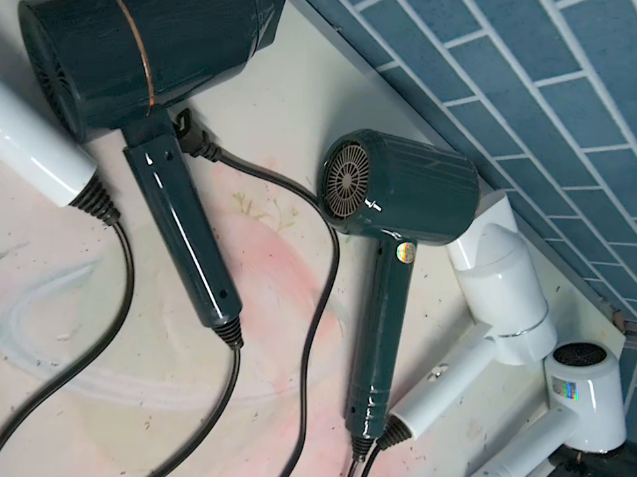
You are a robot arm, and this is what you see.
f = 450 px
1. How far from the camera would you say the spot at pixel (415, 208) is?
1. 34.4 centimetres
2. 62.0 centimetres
1
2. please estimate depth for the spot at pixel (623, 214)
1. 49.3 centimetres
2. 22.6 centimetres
1
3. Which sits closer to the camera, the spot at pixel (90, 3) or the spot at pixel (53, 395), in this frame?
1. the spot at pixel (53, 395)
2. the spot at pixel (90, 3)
2
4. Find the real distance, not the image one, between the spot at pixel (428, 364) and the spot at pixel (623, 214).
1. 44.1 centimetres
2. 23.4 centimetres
2
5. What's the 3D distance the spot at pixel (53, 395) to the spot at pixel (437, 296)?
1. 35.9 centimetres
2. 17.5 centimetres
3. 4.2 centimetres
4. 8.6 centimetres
1
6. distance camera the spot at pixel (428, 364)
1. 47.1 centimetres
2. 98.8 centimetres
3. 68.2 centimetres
1
